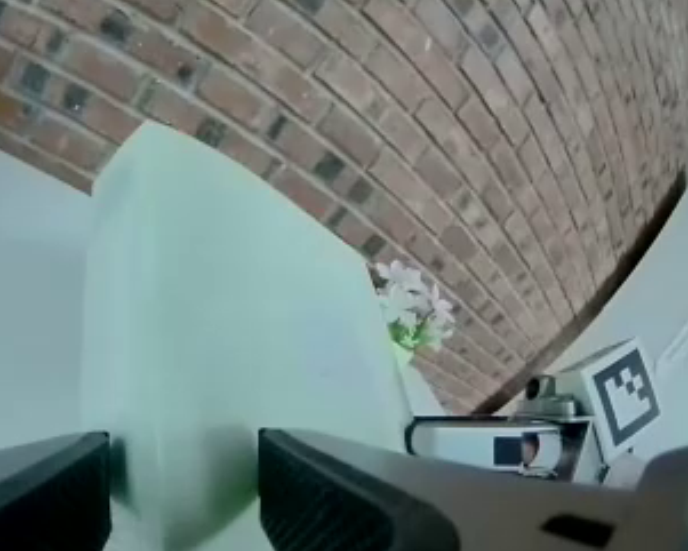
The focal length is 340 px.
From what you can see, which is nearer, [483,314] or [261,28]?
[261,28]

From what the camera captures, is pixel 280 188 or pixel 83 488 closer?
pixel 83 488

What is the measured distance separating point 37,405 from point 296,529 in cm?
20.8

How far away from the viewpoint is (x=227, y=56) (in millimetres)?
404

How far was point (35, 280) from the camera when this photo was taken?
0.228 meters

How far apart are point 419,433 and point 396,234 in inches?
19.85

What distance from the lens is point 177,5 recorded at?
0.339 meters

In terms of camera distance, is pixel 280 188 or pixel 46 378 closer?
pixel 46 378

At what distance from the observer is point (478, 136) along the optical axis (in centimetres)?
66.2

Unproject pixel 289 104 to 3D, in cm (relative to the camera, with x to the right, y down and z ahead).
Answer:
(-6.6, -25.2, 48.0)

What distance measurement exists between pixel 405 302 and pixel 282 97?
1.236 feet

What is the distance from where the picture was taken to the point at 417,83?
0.551 meters

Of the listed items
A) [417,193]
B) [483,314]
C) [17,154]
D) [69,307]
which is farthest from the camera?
[483,314]

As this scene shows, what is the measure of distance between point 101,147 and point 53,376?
354 millimetres

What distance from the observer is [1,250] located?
211mm

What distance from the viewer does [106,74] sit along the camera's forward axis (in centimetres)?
33.8

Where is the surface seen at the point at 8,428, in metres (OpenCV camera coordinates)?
(-0.196, 0.104, 0.135)

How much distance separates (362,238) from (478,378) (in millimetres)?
807

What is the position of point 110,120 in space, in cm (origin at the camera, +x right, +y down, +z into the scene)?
(-30.3, -22.3, 37.2)

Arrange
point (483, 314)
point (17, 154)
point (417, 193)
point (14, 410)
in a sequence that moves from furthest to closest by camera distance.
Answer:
point (483, 314)
point (417, 193)
point (17, 154)
point (14, 410)

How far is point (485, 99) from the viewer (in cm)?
62.6

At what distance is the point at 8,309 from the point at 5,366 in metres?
0.059

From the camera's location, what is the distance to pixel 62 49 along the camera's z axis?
0.291 m
